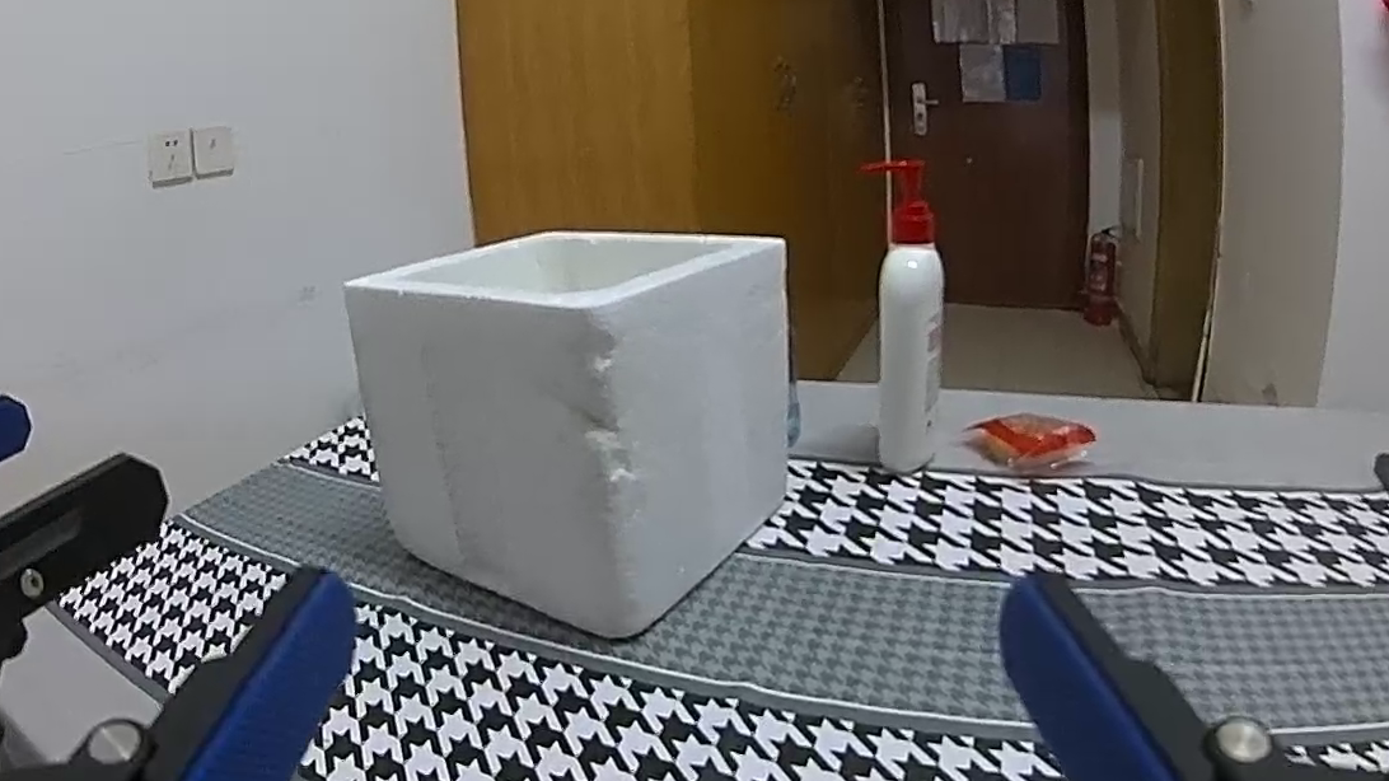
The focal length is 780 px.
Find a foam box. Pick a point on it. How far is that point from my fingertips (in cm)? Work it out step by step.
Where the fingertips would meet: at (682, 566), depth ~ 12.9 cm
Foam box: at (571, 400), depth ~ 31.4 cm
Ahead = object depth - fingertip depth = 31.4 - 12.9 = 18.5 cm
Right of the fingertips ~ -4.3 cm
Down from the fingertips ~ -1.7 cm
Straight-line distance = sqrt(ahead**2 + right**2 + down**2) = sqrt(18.5**2 + (-4.3)**2 + (-1.7)**2) = 19.1 cm
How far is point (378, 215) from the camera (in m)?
1.534
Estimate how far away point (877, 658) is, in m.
0.320
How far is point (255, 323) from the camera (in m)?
1.264
